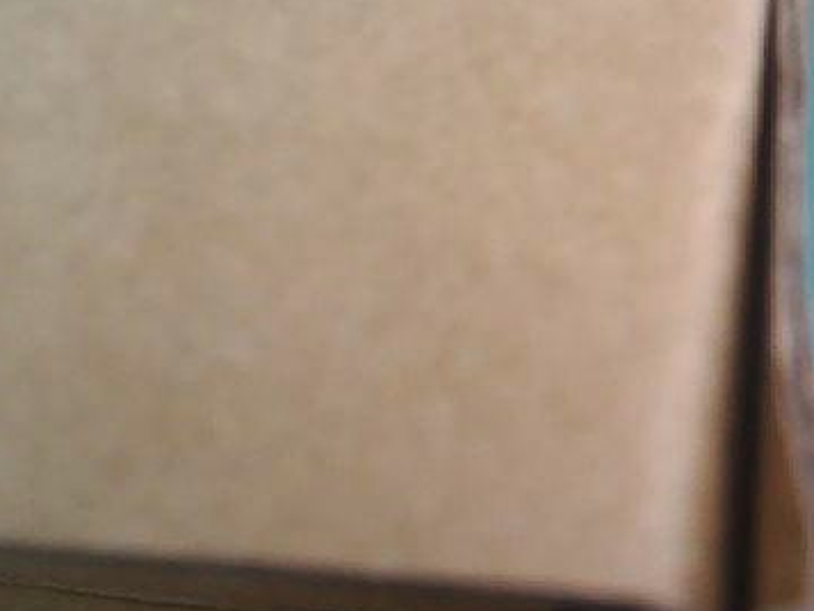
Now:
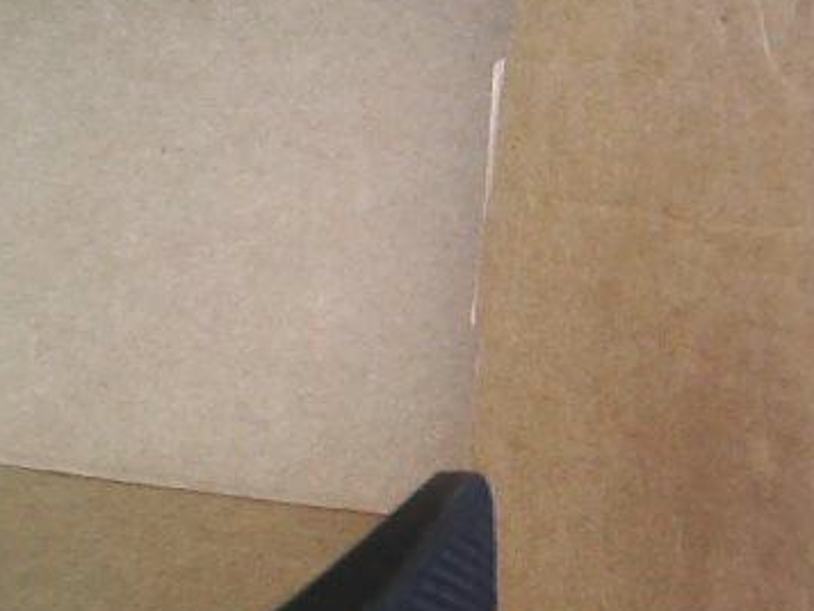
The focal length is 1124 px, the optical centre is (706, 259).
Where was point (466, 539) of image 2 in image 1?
on the gripper
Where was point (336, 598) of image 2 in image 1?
on the gripper
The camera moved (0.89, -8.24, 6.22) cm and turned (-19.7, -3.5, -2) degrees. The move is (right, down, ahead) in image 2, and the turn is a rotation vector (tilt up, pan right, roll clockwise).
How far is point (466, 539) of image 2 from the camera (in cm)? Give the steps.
In image 1: it moves with the camera, so can't triangulate
Depth by eye: about 10.8 cm
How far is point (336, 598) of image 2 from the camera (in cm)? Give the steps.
In image 1: it moves with the camera, so can't triangulate
Depth by eye: about 9.0 cm
